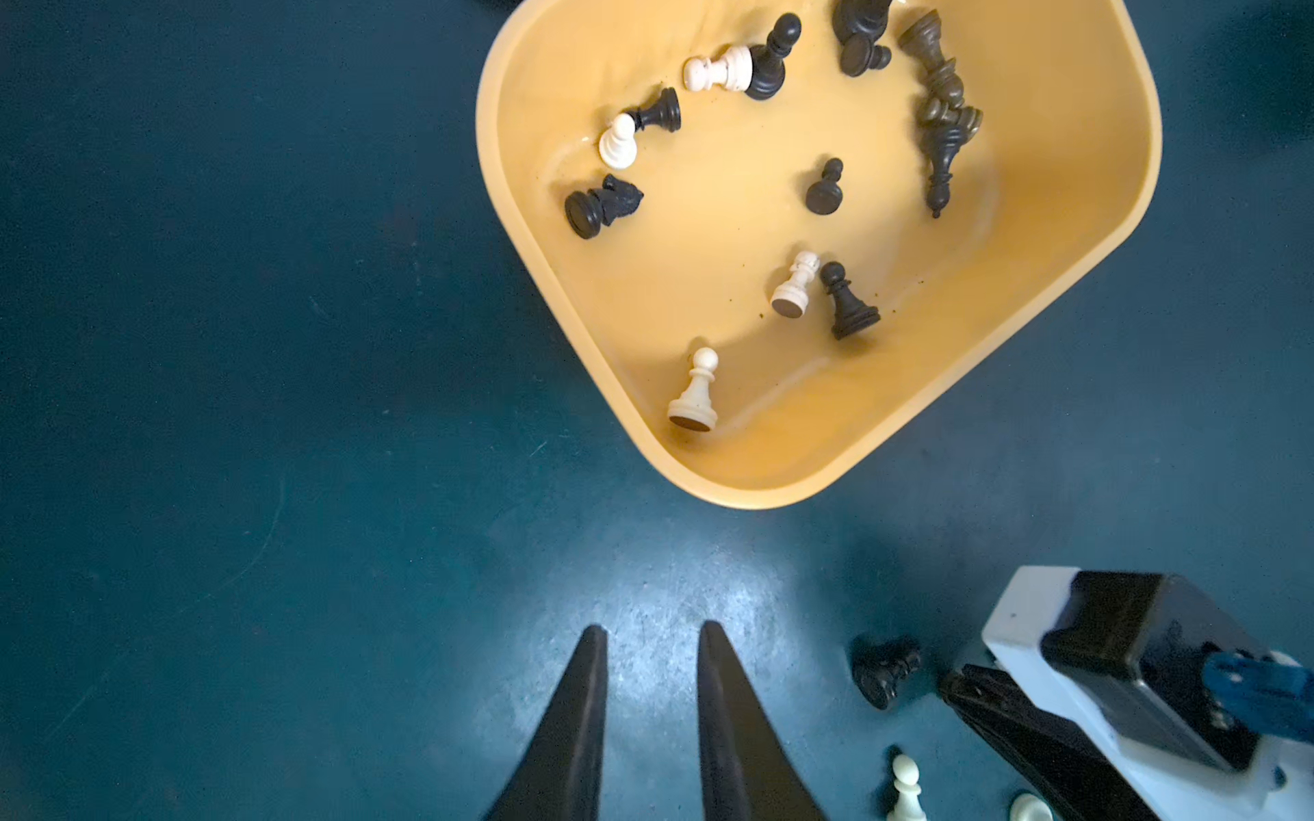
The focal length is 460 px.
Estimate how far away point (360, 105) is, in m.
0.178
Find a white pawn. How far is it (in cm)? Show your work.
Location: (690, 412)
Endpoints: (692, 429), (694, 353)
Apparent size = √((694 − 692)² + (429 − 353)²) = 76 px
Actual size ≈ 3.1 cm
Depth = focal length × actual size ÷ apparent size = 460 × 3.1 ÷ 76 = 18.8 cm
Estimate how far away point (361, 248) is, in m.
0.178
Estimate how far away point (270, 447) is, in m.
0.171
